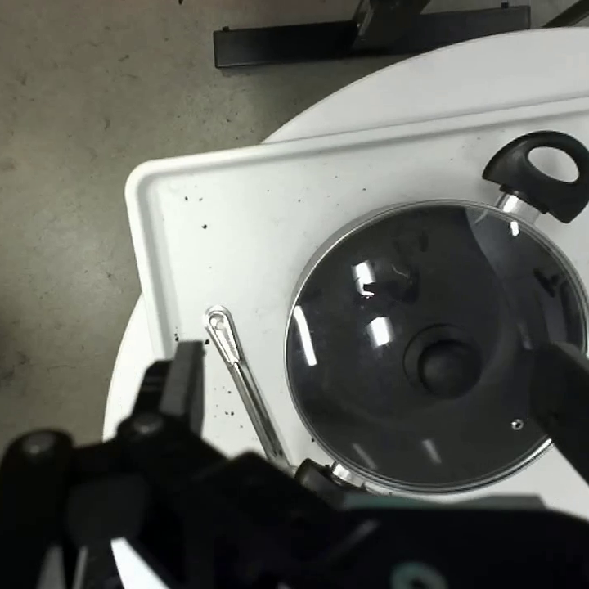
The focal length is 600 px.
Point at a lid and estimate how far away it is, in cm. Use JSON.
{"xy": [433, 262], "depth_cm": 52.4}
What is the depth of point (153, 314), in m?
0.624
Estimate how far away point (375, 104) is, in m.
0.579
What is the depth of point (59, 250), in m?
1.497
